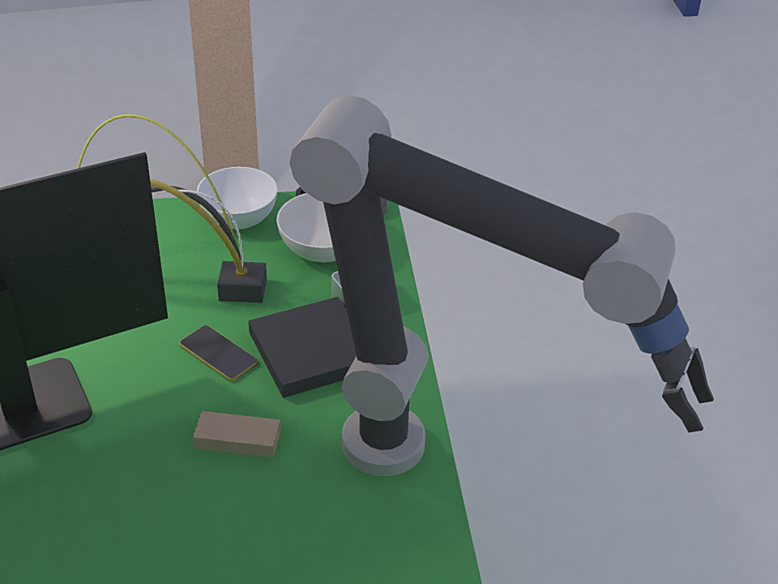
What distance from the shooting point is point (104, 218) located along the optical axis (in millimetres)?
1859

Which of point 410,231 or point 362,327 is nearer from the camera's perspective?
point 362,327

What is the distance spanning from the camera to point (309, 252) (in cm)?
226.7

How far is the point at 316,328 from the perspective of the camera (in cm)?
214.0

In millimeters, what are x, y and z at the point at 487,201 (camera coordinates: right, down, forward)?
(131, -120, 1571)

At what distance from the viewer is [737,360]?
3213 millimetres

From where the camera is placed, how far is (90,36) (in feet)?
14.715

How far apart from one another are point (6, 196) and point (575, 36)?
3.224 meters

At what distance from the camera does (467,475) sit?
2878 millimetres

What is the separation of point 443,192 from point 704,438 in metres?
1.673

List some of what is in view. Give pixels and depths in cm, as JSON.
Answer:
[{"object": "bowl", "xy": [241, 195], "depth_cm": 246.9}]

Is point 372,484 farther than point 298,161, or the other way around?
point 372,484

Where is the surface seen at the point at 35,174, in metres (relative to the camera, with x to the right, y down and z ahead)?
(-1.137, -0.377, 3.789)

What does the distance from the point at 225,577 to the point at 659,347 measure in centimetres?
72.4

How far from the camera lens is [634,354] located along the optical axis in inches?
126.75

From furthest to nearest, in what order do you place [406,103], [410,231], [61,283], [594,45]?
1. [594,45]
2. [406,103]
3. [410,231]
4. [61,283]

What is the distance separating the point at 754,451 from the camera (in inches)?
116.62

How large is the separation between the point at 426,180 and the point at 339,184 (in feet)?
0.382
